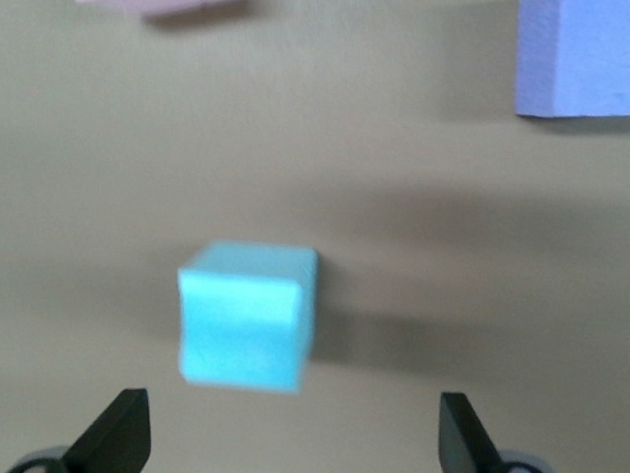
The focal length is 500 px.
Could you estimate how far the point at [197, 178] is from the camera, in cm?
30.2 cm
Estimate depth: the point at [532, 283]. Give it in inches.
11.4 in
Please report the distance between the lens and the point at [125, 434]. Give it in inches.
5.4 in
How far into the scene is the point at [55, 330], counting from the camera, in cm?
34.2 cm
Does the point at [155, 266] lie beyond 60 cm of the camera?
nope
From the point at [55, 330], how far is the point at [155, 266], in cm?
8.9 cm
